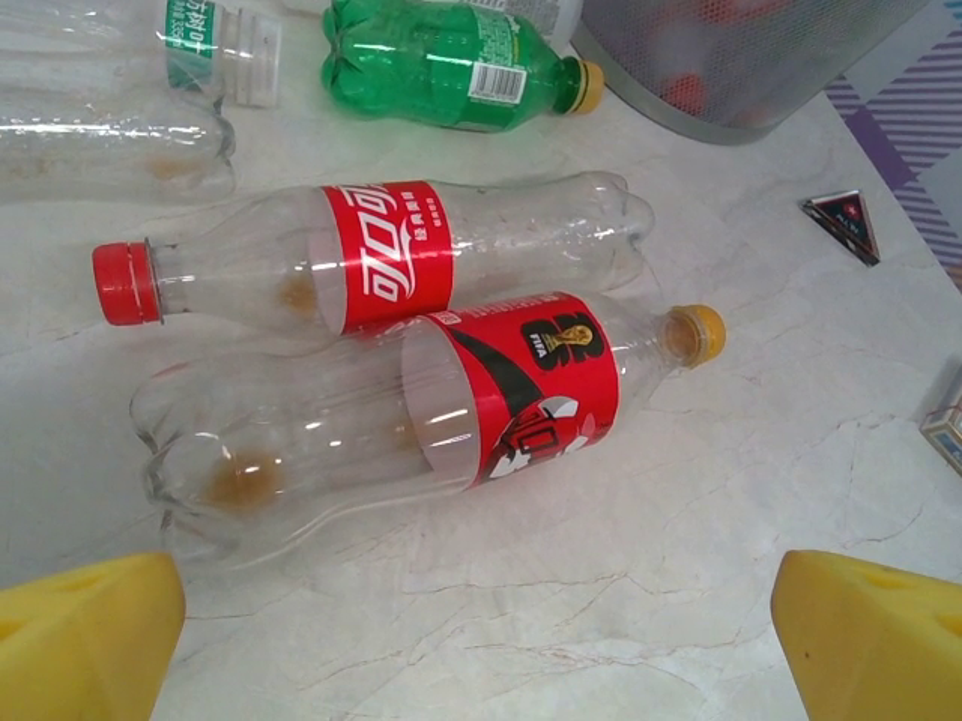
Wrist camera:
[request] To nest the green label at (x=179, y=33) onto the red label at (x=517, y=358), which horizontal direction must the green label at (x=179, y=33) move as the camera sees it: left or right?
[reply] right
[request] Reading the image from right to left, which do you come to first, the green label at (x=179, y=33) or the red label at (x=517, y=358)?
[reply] the red label
